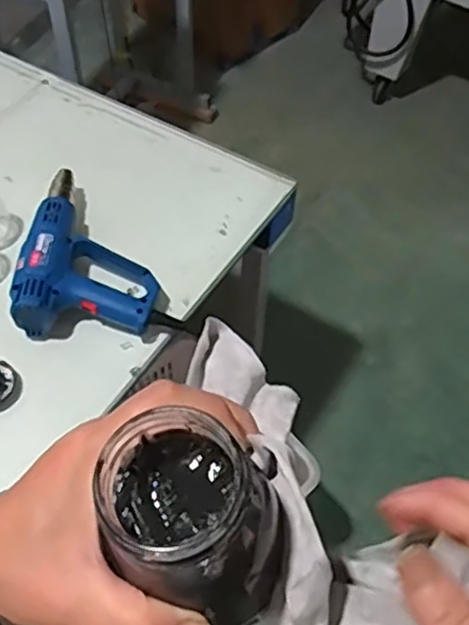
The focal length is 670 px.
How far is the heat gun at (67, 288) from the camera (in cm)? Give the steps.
Endpoints: (13, 320), (182, 321)
Real span ≈ 22.2 cm
Span in pixels = √((182 - 13)² + (321 - 320)²) = 169 px
Distance from the camera = focal length · real span / span in pixels = 670 · 22.2 / 169 = 88.0 cm
